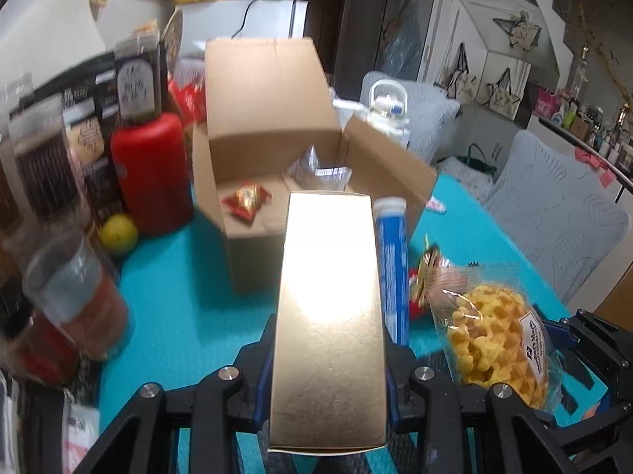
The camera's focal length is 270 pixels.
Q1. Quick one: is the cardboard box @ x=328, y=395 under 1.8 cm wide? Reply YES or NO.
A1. NO.

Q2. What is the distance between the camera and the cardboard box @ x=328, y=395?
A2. 7.2 cm.

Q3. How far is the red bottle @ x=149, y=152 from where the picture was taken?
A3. 24.8 cm.

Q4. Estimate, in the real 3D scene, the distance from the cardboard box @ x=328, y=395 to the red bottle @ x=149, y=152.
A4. 31.0 cm.

